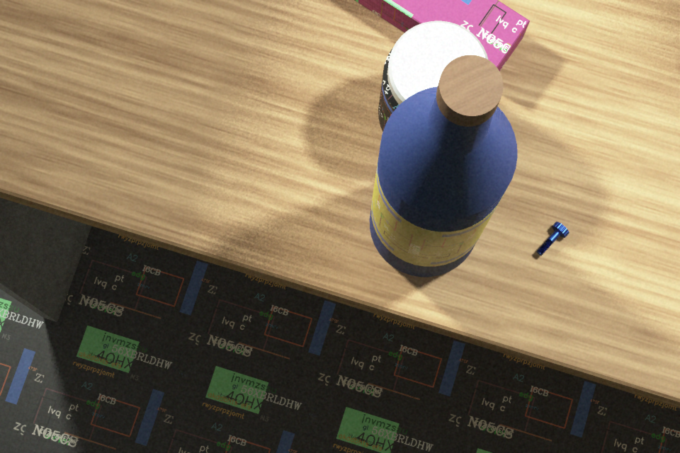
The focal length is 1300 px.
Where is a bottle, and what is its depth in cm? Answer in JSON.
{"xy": [442, 170], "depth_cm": 67.8}
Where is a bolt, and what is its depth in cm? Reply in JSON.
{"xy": [553, 237], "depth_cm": 89.0}
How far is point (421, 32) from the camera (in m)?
0.823
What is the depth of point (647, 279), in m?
0.893
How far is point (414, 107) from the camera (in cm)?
69.6
